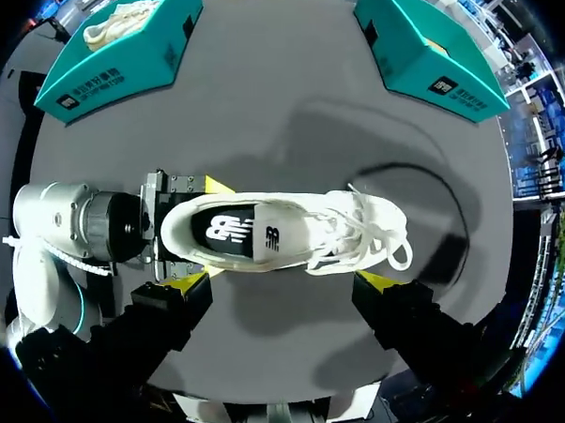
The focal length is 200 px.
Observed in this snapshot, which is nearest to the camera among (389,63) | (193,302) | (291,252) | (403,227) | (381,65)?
(193,302)

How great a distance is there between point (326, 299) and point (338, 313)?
0.035 meters

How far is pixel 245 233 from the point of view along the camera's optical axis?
0.222 m

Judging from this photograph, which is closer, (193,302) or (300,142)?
(193,302)

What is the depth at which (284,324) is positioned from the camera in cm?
26.5

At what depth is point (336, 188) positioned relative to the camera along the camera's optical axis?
0.277 metres

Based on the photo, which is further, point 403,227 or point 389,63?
point 389,63

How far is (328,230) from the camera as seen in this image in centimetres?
19.2

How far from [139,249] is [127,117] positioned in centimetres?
26.3

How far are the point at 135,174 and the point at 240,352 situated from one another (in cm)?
33.2

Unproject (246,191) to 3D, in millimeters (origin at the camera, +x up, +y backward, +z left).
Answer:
(27, -268, 49)

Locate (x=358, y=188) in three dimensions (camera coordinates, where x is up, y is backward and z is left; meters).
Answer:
(0.034, -0.280, -0.114)

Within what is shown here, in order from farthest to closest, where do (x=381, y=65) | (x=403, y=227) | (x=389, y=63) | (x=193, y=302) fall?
1. (x=381, y=65)
2. (x=389, y=63)
3. (x=403, y=227)
4. (x=193, y=302)

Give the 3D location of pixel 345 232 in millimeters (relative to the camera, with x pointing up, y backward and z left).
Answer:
(-21, -195, -64)

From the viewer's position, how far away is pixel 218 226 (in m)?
0.220

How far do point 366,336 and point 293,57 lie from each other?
51.1 centimetres

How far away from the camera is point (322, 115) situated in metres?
0.280

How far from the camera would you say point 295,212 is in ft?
0.588

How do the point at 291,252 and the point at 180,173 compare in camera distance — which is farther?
the point at 180,173

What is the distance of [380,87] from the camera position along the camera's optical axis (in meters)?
0.290

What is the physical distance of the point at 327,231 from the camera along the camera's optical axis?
191 millimetres

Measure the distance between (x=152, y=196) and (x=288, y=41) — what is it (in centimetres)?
36.0

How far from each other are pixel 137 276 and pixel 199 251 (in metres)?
0.179
